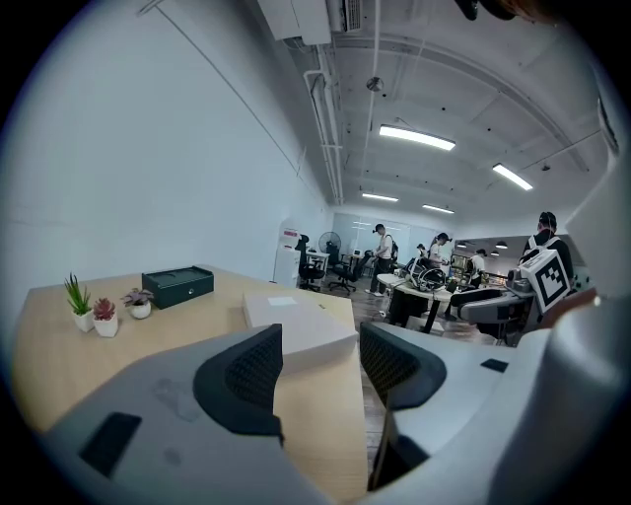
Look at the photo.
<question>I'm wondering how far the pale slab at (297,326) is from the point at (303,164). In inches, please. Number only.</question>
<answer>109.3</answer>
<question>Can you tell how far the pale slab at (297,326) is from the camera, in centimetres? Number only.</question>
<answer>32.6</answer>
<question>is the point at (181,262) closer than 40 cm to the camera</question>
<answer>no</answer>
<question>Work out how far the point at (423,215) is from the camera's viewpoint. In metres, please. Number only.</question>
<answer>4.707</answer>
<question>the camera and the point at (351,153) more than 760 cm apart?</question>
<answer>no</answer>
